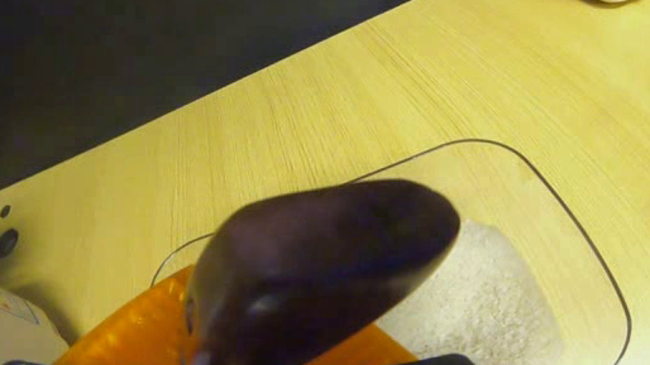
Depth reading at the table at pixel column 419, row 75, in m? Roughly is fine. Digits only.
0.39
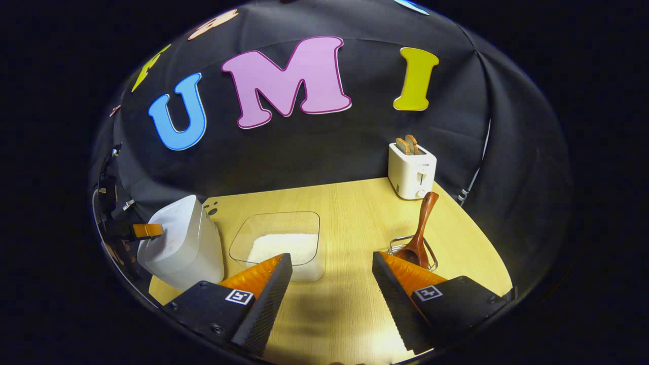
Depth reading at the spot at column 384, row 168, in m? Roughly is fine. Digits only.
0.65
